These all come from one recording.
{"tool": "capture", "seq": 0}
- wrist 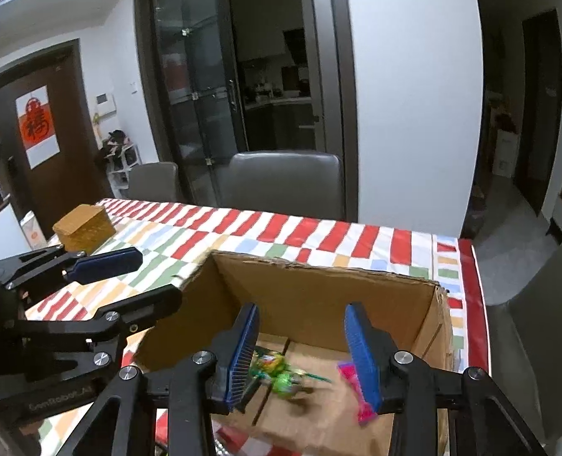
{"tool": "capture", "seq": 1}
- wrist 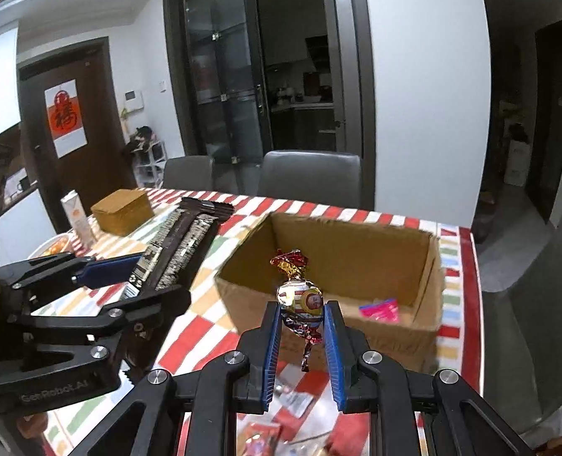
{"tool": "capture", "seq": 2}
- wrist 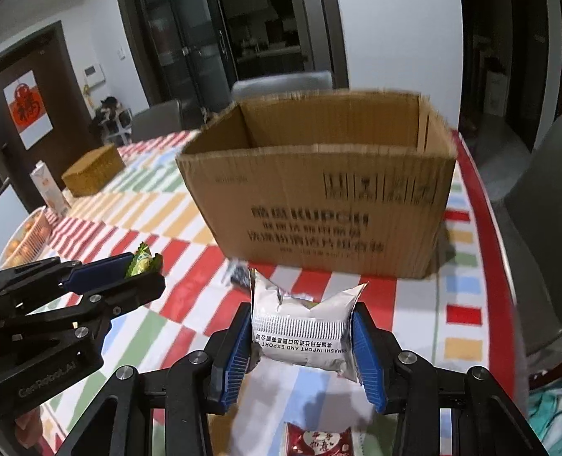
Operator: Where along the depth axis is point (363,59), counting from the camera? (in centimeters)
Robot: Roughly 102.4 cm
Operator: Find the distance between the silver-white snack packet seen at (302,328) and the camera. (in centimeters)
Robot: Roughly 9.7 cm
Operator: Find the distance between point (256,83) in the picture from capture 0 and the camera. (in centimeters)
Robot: Roughly 348.2 cm
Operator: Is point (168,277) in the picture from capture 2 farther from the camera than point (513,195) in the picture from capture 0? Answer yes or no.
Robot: No
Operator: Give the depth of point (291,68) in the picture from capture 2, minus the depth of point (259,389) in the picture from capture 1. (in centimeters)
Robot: 287.8 cm
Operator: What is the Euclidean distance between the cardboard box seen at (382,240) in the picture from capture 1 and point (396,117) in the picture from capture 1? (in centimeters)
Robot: Roughly 107.6 cm
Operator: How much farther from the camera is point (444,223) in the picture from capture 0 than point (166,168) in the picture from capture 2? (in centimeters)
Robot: 57.0 cm
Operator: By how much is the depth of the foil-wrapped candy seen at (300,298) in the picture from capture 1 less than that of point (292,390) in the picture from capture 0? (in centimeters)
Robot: 12.0 cm
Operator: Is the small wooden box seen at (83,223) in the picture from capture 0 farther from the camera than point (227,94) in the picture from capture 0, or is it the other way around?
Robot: Point (227,94) in the picture from capture 0
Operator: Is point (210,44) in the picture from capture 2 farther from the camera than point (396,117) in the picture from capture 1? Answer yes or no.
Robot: Yes
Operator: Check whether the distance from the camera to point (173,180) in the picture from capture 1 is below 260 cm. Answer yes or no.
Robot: Yes
